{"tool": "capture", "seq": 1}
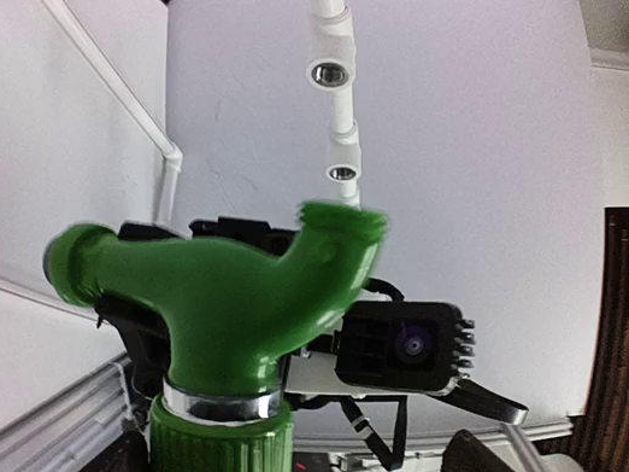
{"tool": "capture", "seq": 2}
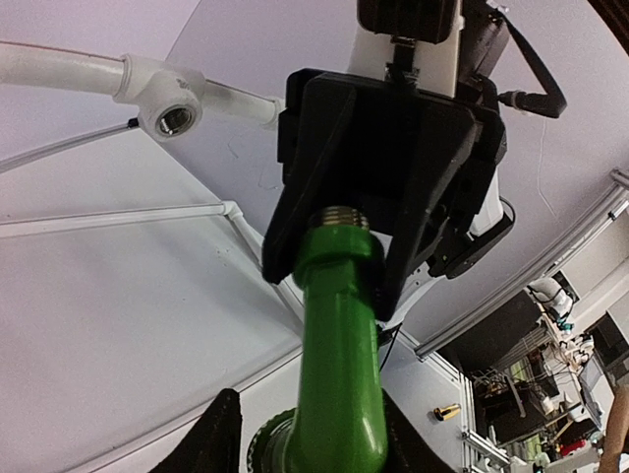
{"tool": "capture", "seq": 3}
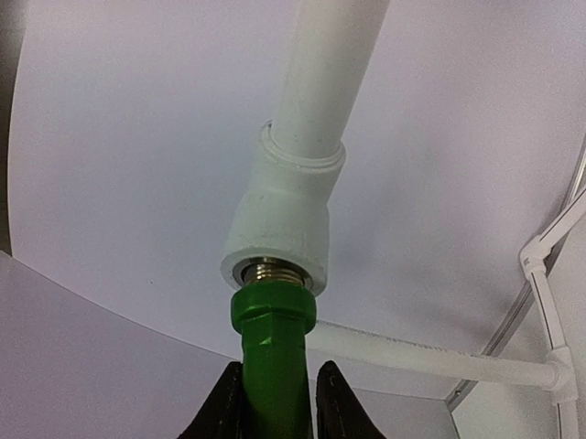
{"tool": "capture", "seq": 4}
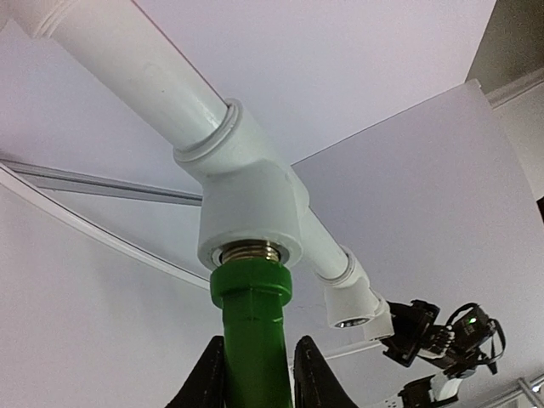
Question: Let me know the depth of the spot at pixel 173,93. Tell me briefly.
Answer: Close to 85 mm.

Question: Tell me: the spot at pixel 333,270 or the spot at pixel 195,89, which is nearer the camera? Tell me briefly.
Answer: Closer: the spot at pixel 195,89

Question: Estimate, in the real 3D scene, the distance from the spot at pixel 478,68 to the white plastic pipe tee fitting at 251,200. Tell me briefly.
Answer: About 1154 mm apart.

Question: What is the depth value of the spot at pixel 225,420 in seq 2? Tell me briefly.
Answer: Roughly 75 mm.

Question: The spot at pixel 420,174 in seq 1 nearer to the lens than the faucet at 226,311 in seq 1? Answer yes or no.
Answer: no

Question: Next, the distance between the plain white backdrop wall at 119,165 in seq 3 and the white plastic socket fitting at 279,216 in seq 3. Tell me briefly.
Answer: Around 399 mm, point to point.

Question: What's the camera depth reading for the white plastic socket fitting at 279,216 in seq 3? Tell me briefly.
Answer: It's 101 mm away.

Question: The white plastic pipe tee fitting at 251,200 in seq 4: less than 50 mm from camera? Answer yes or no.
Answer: no

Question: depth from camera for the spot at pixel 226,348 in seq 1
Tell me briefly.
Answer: Close to 83 mm.

